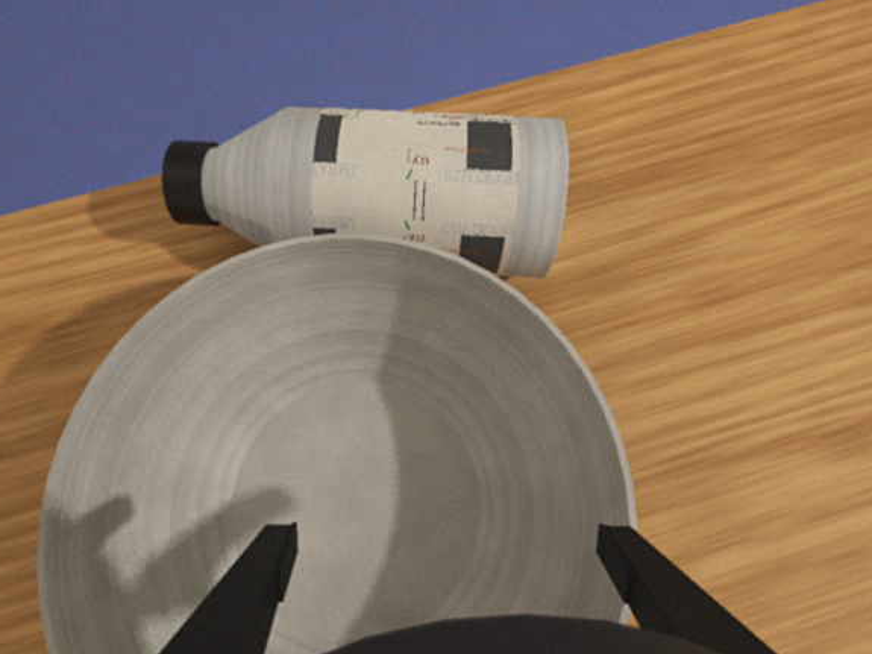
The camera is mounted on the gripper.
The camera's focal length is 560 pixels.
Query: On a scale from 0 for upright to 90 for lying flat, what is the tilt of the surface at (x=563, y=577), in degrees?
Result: 30 deg
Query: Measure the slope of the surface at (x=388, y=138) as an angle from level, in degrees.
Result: 6 deg
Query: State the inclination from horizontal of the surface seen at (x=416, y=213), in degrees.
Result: 44 deg
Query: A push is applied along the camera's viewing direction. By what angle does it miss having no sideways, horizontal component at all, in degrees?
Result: 18 deg
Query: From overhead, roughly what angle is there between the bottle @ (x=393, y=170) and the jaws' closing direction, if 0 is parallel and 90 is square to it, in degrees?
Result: 3 deg
